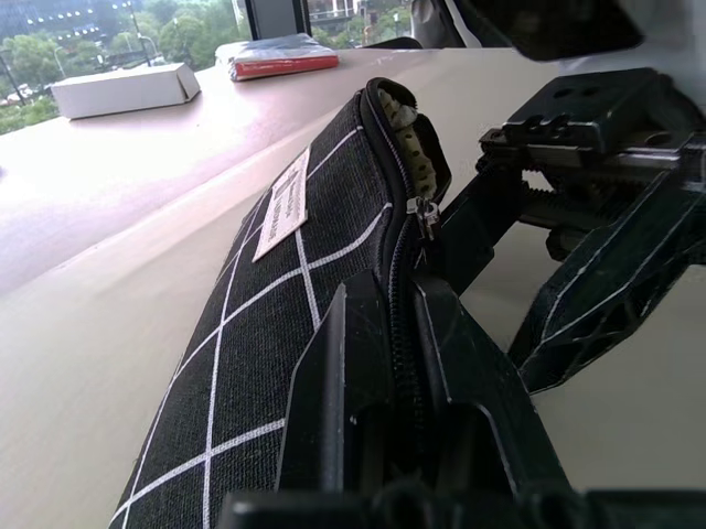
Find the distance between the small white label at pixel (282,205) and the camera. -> It's roughly 16.3 centimeters from the lens.
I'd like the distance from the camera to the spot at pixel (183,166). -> Looks like 38.4 centimeters.
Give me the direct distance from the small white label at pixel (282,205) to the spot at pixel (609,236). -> Approximately 10.7 centimeters.
